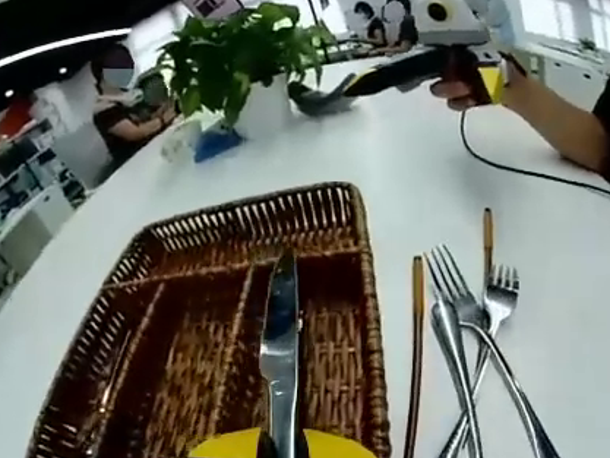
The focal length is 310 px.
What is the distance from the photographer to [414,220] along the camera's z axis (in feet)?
0.971

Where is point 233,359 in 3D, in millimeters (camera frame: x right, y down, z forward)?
(-41, 75, 163)

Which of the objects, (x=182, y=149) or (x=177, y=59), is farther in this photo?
(x=182, y=149)

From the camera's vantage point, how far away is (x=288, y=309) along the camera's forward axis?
0.145 metres

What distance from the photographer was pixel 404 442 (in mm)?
136

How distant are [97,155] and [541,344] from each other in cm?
175.9

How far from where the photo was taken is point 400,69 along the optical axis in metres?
0.300

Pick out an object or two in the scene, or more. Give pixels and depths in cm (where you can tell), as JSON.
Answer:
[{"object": "wicker cutlery basket", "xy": [129, 341]}, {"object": "table knife", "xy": [280, 341], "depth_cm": 13.0}, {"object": "potted plant", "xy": [239, 54], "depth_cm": 49.7}]

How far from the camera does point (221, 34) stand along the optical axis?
1.643 ft

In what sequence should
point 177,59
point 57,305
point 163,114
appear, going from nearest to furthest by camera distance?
1. point 57,305
2. point 177,59
3. point 163,114

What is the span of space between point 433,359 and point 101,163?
167.9 cm

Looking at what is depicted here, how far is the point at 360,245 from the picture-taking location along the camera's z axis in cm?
20.5

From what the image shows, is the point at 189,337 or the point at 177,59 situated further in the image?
the point at 177,59

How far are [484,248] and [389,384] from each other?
0.151 metres

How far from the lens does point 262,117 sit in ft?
2.059

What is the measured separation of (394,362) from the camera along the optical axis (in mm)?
182

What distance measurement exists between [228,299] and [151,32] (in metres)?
5.360

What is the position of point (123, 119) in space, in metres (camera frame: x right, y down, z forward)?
(-0.789, -0.529, 1.153)
